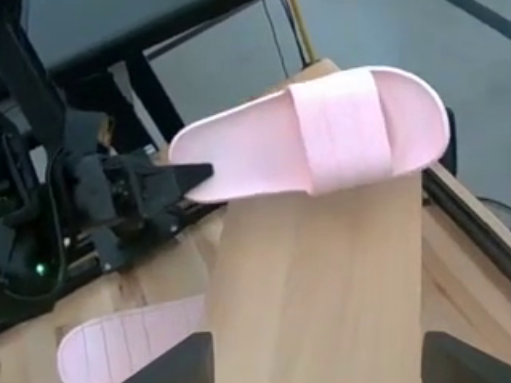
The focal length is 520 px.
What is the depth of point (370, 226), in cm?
48.8
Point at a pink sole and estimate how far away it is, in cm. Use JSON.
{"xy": [108, 350], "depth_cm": 59.8}
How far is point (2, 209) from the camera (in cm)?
43.9
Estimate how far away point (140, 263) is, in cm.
75.0
